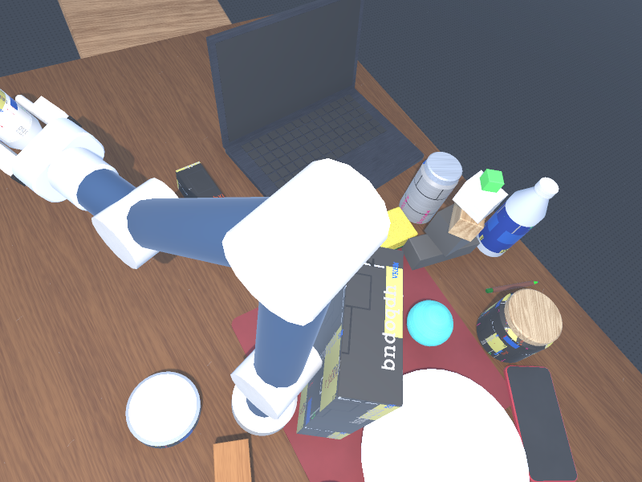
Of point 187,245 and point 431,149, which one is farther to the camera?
point 431,149

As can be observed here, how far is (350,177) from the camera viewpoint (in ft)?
0.774

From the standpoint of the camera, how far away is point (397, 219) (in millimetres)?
748

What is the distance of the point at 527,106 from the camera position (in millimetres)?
2194

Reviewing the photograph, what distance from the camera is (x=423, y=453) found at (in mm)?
599

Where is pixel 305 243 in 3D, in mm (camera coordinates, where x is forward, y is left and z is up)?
(211, 7, -1)

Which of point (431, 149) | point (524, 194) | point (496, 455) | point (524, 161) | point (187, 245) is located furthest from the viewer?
point (524, 161)

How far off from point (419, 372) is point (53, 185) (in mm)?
508

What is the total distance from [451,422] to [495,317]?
161 millimetres

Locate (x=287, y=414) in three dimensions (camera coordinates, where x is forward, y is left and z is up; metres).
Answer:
(0.561, 0.041, -0.215)

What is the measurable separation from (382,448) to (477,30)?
2.450 meters

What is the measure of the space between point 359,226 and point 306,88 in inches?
25.91

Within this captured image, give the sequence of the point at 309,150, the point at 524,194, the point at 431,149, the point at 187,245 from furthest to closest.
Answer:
the point at 431,149 > the point at 309,150 > the point at 524,194 > the point at 187,245

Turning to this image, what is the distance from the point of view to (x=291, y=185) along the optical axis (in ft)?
0.778

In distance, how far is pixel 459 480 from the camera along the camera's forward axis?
1.939 feet

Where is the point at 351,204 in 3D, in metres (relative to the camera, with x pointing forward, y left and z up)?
(0.229, -0.015, 0.018)

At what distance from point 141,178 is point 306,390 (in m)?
0.427

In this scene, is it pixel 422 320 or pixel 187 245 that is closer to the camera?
pixel 187 245

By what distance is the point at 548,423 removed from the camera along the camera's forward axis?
25.61 inches

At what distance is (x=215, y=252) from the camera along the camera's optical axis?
0.943 feet

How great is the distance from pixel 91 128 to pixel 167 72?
7.41 inches

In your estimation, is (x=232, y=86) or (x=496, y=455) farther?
(x=232, y=86)

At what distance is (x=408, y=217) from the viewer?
30.82 inches
